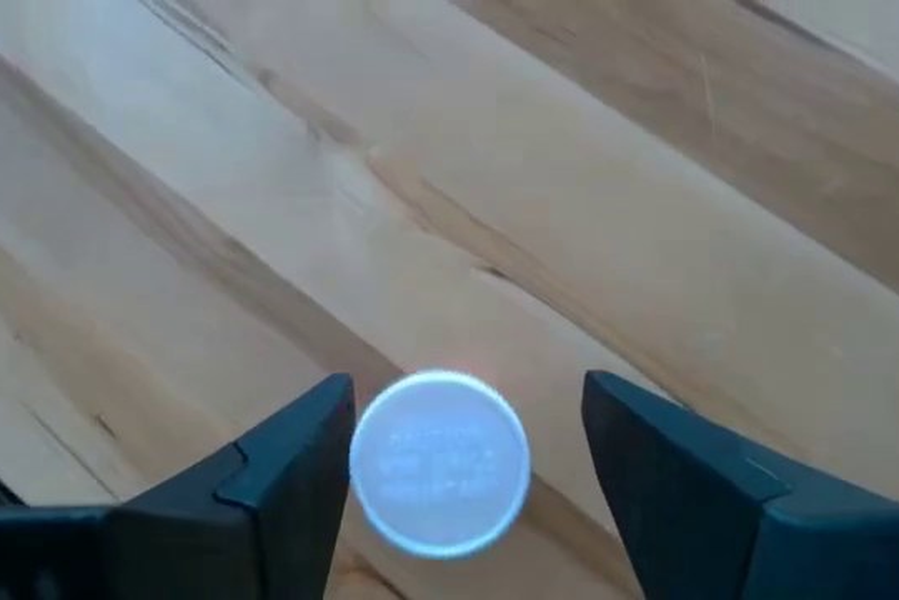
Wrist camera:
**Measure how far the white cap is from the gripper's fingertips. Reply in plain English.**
That's about 3.1 centimetres.

